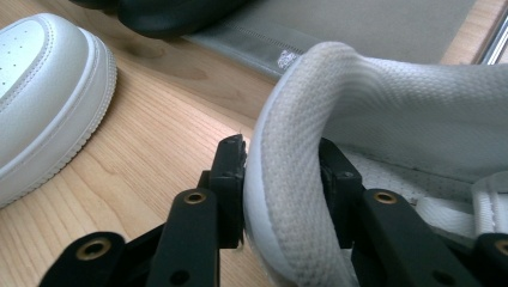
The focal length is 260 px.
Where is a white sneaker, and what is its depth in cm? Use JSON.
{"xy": [56, 62], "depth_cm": 16.2}
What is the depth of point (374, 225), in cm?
6.3
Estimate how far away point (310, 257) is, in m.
0.061
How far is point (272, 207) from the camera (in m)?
0.063
